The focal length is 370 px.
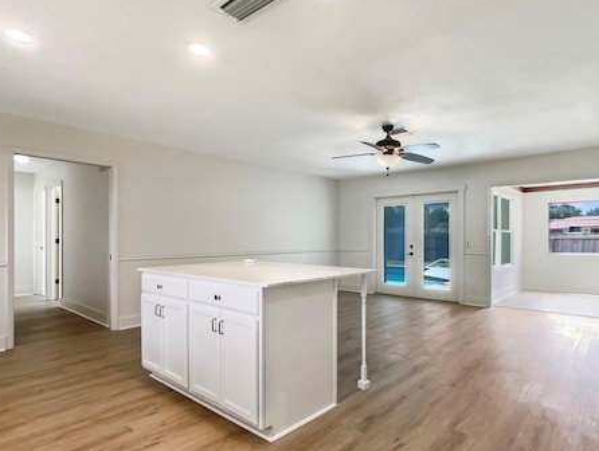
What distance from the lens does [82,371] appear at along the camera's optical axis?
11.7 ft

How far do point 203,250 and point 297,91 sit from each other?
11.2ft

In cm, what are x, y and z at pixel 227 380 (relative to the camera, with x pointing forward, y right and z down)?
(243, -46, 102)

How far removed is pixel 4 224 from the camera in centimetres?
446

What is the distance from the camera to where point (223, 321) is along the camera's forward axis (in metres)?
2.48

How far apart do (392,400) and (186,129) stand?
3.91 m

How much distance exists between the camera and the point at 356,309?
6051 millimetres

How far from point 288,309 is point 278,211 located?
5.03m

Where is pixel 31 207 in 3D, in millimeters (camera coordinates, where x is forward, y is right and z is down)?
(8523, -5458, -315)

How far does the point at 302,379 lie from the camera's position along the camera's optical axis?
95.0 inches

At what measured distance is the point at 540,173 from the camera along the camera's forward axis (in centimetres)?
545

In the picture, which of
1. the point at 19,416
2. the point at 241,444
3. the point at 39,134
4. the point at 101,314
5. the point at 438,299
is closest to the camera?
the point at 241,444

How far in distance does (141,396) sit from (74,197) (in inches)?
188

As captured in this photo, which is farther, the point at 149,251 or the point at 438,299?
the point at 438,299

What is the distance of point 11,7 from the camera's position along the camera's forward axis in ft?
7.97

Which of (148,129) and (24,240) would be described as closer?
(148,129)

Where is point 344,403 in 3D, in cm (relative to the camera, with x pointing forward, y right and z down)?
(264, 34, 132)

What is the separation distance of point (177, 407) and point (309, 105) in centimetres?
290

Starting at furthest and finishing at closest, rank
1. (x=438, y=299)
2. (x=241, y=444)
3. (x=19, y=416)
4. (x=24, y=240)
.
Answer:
(x=24, y=240), (x=438, y=299), (x=19, y=416), (x=241, y=444)

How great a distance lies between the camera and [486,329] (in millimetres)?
4556

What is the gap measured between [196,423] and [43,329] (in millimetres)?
3833

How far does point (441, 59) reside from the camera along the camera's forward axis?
2724 mm

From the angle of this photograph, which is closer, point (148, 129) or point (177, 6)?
point (177, 6)
